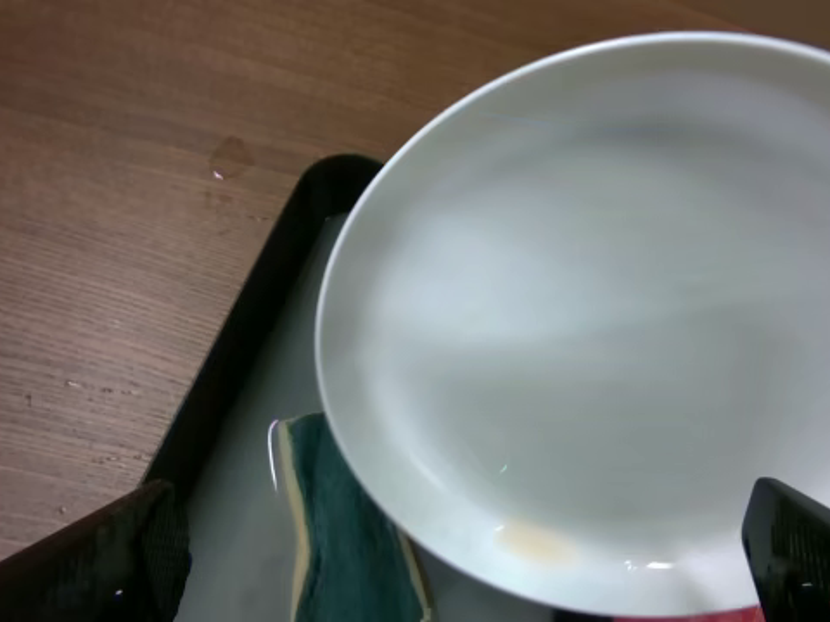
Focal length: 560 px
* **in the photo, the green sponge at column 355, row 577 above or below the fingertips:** Below.
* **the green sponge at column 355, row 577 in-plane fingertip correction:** Left by 4.2 cm / down by 11.4 cm.
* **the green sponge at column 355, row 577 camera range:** 21.5 cm.
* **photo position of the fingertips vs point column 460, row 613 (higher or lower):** Higher.
